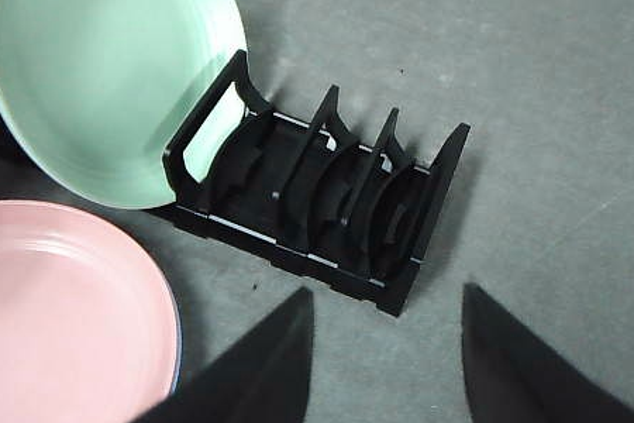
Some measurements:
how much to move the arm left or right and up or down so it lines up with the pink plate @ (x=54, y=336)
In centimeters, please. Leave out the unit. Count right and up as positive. -20.1, -17.1
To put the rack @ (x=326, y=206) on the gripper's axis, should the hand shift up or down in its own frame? down
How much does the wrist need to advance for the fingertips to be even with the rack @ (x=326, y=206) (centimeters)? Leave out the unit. 31.2
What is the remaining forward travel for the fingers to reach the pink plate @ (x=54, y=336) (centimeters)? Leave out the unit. 21.7
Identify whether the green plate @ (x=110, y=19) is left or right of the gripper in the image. left
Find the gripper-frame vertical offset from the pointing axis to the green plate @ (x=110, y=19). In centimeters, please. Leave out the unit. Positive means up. 0.3
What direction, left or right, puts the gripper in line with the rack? left
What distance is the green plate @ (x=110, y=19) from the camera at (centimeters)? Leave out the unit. 42.2
